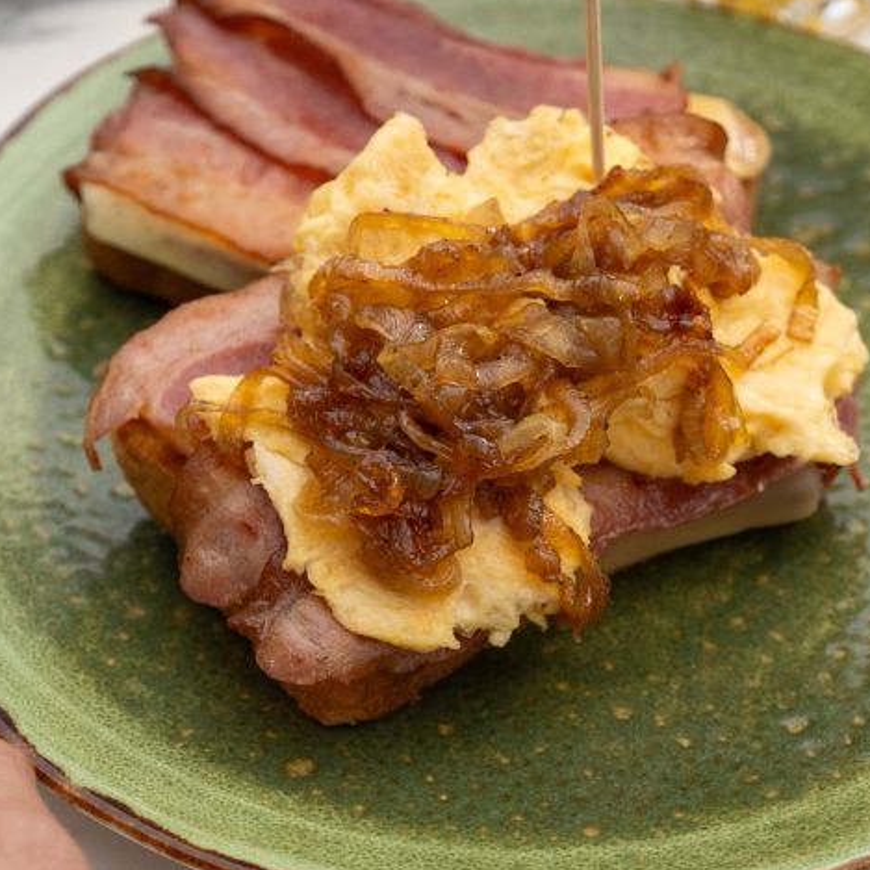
1. width of the caramelized onion? Measure in inches.
3.1
2. Work out how long the caramelized onion is. Measure in inches.
4.4
3. What's the length of the vector from the caramelized onion at (511, 366) to the slice of bacon at (422, 51)? Measure in inches.
4.8
